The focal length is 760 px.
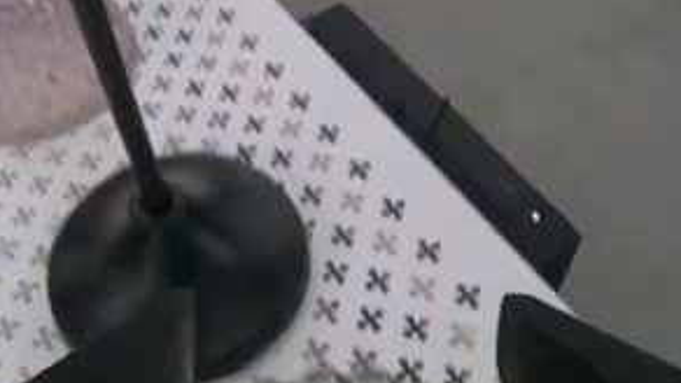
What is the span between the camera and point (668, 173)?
5.008 feet

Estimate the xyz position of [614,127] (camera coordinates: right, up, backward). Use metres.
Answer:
(0.556, 0.131, -1.602)

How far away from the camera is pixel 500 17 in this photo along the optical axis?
5.932 ft

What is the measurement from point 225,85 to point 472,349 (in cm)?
11.4

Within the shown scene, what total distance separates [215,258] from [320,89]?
78mm

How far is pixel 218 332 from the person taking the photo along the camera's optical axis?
18.0 cm

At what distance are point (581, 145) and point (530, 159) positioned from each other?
113mm

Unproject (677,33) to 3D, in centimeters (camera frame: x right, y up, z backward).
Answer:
(75.3, 35.4, -177.2)

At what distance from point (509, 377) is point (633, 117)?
163.2 cm

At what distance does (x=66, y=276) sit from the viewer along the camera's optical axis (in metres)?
0.190

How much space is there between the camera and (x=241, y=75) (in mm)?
245

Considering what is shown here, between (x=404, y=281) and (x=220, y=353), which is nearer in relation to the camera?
(x=220, y=353)

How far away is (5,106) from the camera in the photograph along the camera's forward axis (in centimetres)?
22.0

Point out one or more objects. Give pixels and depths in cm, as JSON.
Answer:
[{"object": "black holder", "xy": [178, 258], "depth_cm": 18.1}]

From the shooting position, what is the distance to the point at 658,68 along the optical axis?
1.703 meters

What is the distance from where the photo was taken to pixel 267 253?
18.9 cm

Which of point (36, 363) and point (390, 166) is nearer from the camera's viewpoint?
point (36, 363)
